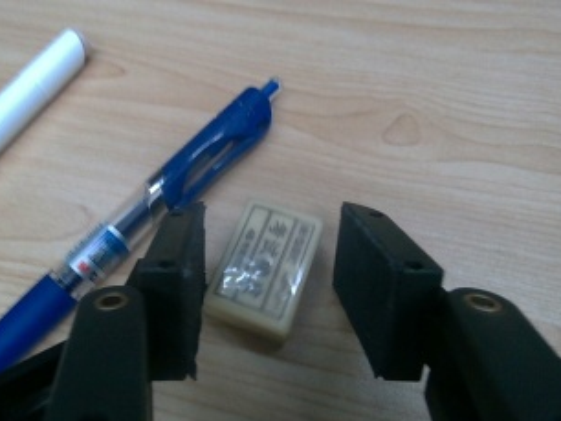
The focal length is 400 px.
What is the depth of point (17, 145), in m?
0.14
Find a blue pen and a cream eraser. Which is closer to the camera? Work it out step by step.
Blue pen: at (231, 134), depth ≈ 12.6 cm
Cream eraser: at (257, 280), depth ≈ 10.2 cm
Comparison: 10.2 < 12.6
Answer: cream eraser
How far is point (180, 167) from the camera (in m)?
0.12
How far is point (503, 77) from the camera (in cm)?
14.4
